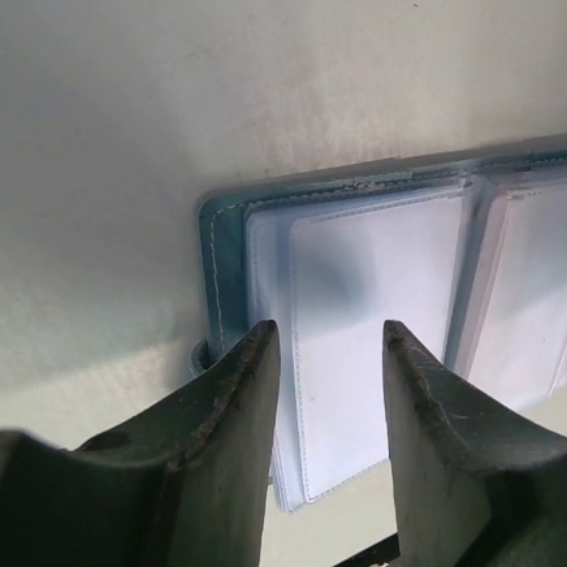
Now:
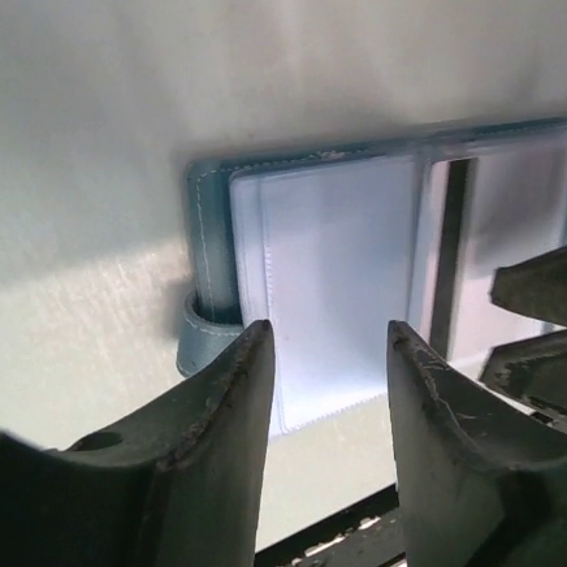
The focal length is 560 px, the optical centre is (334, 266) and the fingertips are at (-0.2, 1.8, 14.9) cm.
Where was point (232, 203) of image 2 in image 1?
[246, 241]
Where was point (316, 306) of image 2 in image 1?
[343, 362]
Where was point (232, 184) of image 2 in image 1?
[248, 220]
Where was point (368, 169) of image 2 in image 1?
[410, 203]
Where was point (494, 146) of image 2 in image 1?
[550, 175]
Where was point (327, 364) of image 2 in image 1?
[355, 427]
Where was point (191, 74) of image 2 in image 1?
[201, 96]
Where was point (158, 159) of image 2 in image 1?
[161, 196]
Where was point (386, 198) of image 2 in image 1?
[428, 236]
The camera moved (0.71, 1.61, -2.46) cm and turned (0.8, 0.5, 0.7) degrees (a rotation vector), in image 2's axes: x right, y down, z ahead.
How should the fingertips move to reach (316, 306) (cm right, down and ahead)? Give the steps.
Same point in image 1: (343, 362)
Lens distortion: small
Without the rotation = (343, 362) rotated by (-0.8, -0.5, -0.7) degrees = (339, 370)
Disparity in y = 370 - 306 = 64 px
Pixels from centre = 370 - 266 = 104 px
Depth = (focal length · move down - pixels from centre · move ahead) / disparity = (560 · 1.61 - 104 · (-2.46)) / 64 = (901.6 - (-255.84)) / 64 = 1157.44 / 64 = 18.1 cm
Right of the camera = (x - centre x) · depth / focal length = (316 - 334) · 18.1 / 560 = -0.6 cm
Down from the camera = (y - centre y) · depth / focal length = (306 - 266) · 18.1 / 560 = 1.3 cm
Offset = (right, down, depth) - fingertips = (-0.6, 1.3, 18.1) - (-0.2, 1.8, 14.9) = (-0.4, -0.5, 3.2) cm
Between the fingers? no
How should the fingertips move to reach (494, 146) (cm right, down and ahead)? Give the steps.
Same point in image 1: (550, 175)
Lens distortion: small
Without the rotation = (550, 175) rotated by (-0.8, -0.5, -0.7) degrees = (543, 181)
Disparity in x = 543 - 494 = 49 px
Pixels from centre = 543 - 334 = 209 px
Depth = (focal length · move right - pixels from centre · move ahead) / disparity = (560 · 0.71 - 209 · (-2.46)) / 49 = (397.6 - (-514.14)) / 49 = 911.74 / 49 = 18.6 cm
Right of the camera = (x - centre x) · depth / focal length = (494 - 334) · 18.6 / 560 = 5.3 cm
Down from the camera = (y - centre y) · depth / focal length = (146 - 266) · 18.6 / 560 = -4.0 cm
Offset = (right, down, depth) - fingertips = (5.3, -4.0, 18.6) - (-0.2, 1.8, 14.9) = (5.5, -5.8, 3.7) cm
Between the fingers? no
